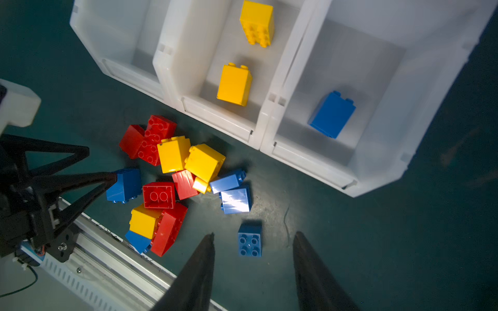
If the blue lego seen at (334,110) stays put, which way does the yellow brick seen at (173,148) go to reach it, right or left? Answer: right
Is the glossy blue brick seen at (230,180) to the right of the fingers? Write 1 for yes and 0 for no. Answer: 0
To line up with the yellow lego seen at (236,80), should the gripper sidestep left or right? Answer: left
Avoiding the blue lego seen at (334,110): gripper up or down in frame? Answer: down
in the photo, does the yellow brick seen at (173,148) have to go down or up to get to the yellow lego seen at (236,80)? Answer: up
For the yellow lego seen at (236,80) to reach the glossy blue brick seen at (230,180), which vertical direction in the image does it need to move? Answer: down
